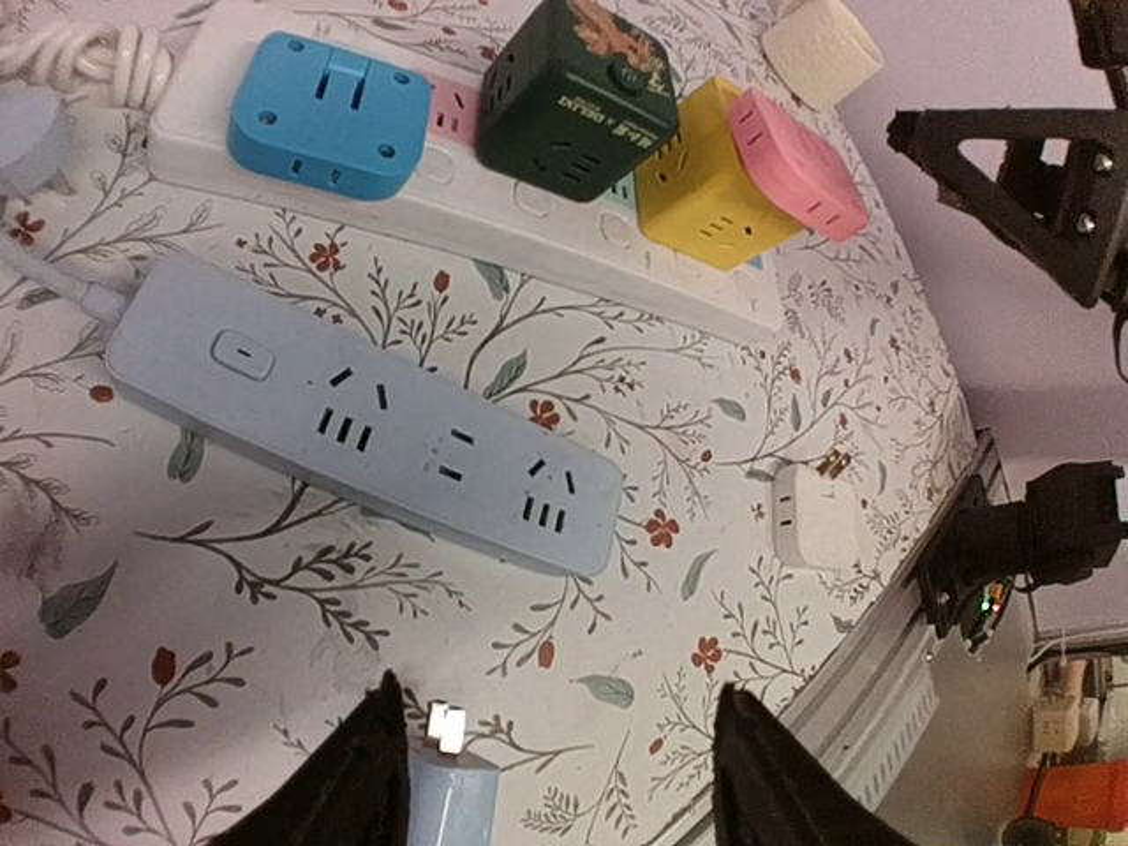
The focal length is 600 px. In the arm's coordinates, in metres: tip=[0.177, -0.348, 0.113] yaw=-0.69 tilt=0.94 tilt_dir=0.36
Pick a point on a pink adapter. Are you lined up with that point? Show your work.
Pink adapter: at (794, 166)
Where the gripper would land if lowered straight down: (375, 664)
Error right in the picture ≈ 0.095 m
Error up in the picture ≈ 0.165 m
Picture right, in the arm's axes = (cos(yaw), sin(yaw)) = (cos(-0.69), sin(-0.69)) = (0.771, -0.637)
Picture up, in the arm's axes = (-sin(yaw), cos(yaw)) = (0.637, 0.771)
Move = error right × picture right + error up × picture up = 0.095 × (0.771, -0.637) + 0.165 × (0.637, 0.771) = (0.178, 0.067) m
Goal = tip + move = (0.177, -0.348) + (0.178, 0.067) = (0.355, -0.281) m
Length of the move = √(0.178² + 0.067²) = 0.190 m
Lined up (within 0.02 m)? 0.190 ≥ 0.02, so no
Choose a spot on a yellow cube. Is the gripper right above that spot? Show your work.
Yellow cube: at (702, 207)
Where the gripper would land if lowered straight down: (375, 664)
Error right in the picture ≈ 0.098 m
Error up in the picture ≈ 0.177 m
Picture right, in the arm's axes = (cos(yaw), sin(yaw)) = (cos(-0.69), sin(-0.69)) = (0.771, -0.637)
Picture up, in the arm's axes = (-sin(yaw), cos(yaw)) = (0.637, 0.771)
Move = error right × picture right + error up × picture up = 0.098 × (0.771, -0.637) + 0.177 × (0.637, 0.771) = (0.188, 0.074) m
Goal = tip + move = (0.177, -0.348) + (0.188, 0.074) = (0.365, -0.274) m
Length of the move = √(0.188² + 0.074²) = 0.202 m
Lined up (within 0.02 m)? 0.202 ≥ 0.02, so no
